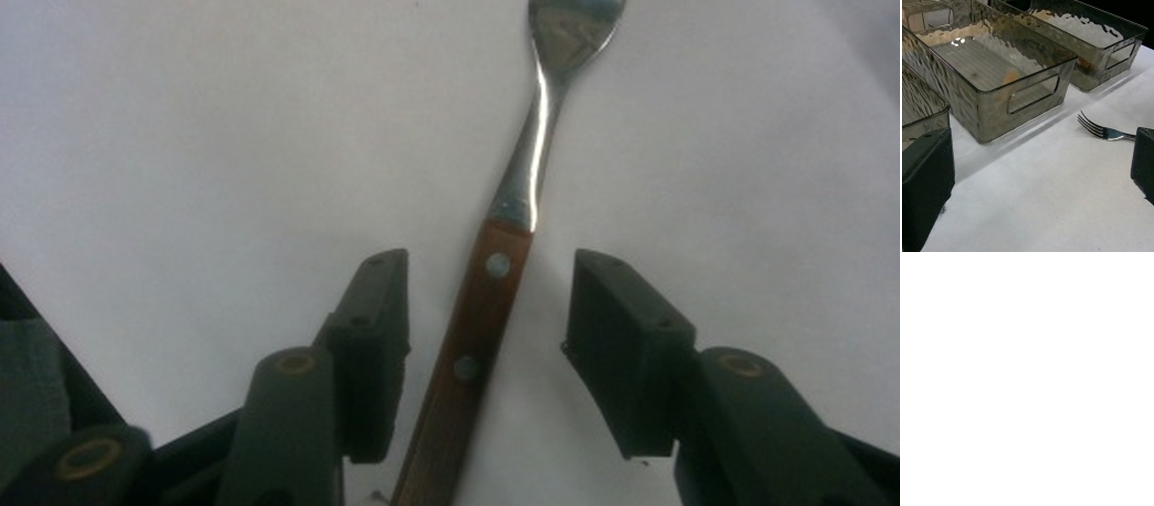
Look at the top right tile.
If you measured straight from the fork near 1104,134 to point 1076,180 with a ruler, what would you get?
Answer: Roughly 0.087 m in a straight line.
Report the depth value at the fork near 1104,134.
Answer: Somewhere near 0.315 m.
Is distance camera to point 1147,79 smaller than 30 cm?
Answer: no
